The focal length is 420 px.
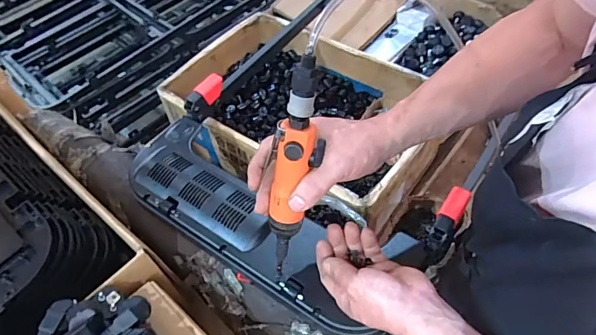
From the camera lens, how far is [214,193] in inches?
24.76

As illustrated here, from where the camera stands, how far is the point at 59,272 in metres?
0.524

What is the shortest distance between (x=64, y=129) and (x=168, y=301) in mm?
479

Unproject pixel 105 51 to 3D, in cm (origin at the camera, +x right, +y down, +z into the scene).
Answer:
(-95.8, -57.1, 210.3)

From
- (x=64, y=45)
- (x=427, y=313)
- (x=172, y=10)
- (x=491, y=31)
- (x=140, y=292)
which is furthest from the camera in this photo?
(x=172, y=10)

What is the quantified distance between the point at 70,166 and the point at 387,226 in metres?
0.605

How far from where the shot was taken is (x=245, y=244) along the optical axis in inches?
22.75

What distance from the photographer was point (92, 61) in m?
2.096

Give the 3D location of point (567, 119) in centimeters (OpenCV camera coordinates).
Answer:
(21.6, -3.8, 34.1)

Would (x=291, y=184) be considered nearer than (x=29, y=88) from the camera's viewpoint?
Yes

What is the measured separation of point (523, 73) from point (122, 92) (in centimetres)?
136.6

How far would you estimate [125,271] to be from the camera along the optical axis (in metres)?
0.525

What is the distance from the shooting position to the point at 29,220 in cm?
53.8

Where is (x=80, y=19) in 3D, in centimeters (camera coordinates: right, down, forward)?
(-90.5, -61.6, 177.1)

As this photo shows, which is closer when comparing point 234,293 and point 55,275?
point 55,275

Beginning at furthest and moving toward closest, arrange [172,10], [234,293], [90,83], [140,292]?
[172,10], [90,83], [234,293], [140,292]

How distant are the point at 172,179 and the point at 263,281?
0.728 feet

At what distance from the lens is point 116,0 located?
5.847 feet

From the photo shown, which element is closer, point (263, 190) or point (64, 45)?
point (263, 190)

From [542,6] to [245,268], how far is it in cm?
46.5

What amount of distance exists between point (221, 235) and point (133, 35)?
166.9 centimetres

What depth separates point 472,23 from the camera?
1043 millimetres

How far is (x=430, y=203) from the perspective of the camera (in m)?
0.832
